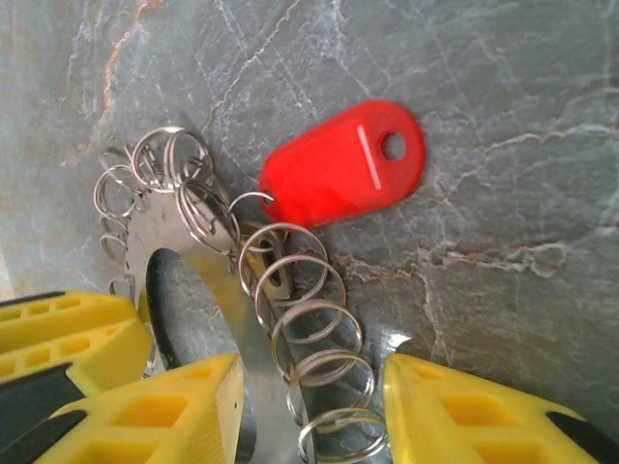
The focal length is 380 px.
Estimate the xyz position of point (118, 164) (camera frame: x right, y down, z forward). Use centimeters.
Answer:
(-9.0, -3.0, 17.3)

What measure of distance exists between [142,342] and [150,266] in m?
0.03

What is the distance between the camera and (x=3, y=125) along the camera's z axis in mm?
319

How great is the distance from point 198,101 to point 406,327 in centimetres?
9.2

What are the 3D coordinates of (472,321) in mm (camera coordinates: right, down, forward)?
(32, 19, 75)

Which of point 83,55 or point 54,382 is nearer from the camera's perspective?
point 54,382

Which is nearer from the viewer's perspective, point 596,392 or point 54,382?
point 596,392

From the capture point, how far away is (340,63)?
8.2cm

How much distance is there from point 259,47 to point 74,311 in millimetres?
147

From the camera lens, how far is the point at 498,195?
6.6cm

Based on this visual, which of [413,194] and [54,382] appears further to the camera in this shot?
[54,382]

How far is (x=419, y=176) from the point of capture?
7.5 cm

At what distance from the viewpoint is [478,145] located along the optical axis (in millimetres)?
67

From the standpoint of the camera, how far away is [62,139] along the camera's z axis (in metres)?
0.22

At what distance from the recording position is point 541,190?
6.2 cm

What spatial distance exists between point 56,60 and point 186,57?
0.417 feet

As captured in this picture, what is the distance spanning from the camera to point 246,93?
0.341 feet

